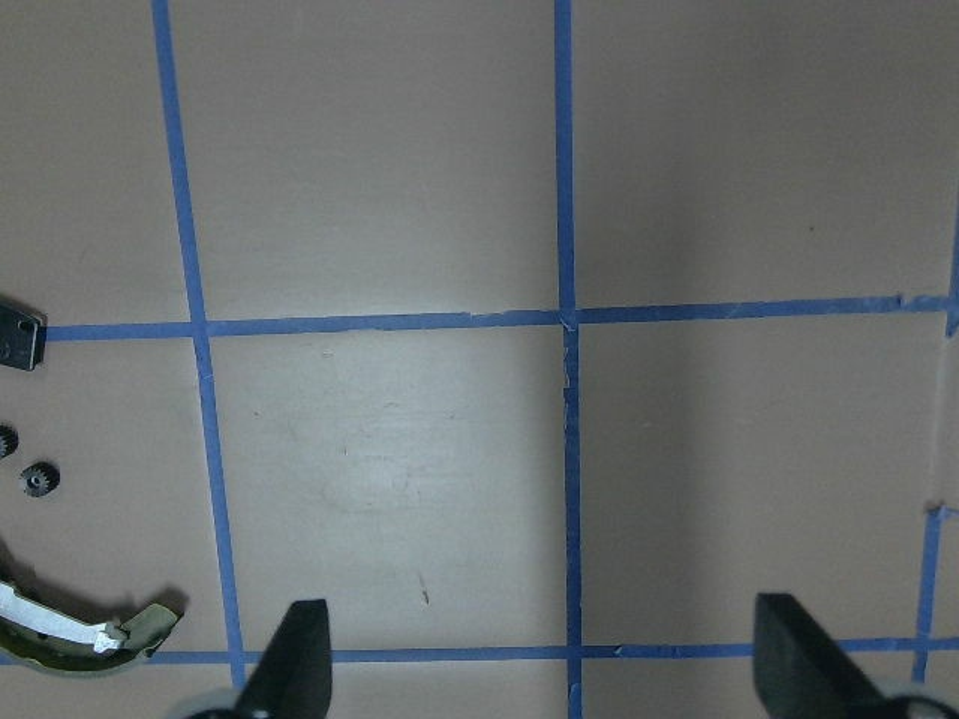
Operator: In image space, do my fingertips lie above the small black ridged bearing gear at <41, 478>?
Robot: no
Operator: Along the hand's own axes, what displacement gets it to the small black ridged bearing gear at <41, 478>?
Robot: left: 311 mm, down: 53 mm, forward: 302 mm
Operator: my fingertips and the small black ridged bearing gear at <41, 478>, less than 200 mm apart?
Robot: no
